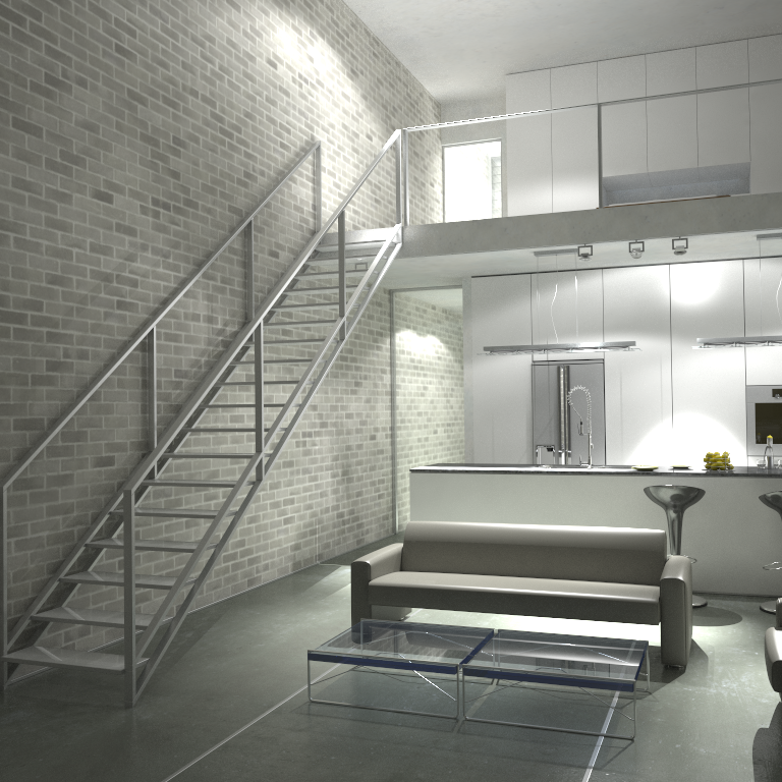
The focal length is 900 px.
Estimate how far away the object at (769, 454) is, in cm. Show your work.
Endpoints: (767, 435), (768, 469)
True span ≈ 29.6 cm
Span in the image = √((768 − 767)² + (469 − 435)²) = 34 px
Distance from the camera = focal length × true span / span in the image = 900 × 29.6 / 34 = 783.5 cm
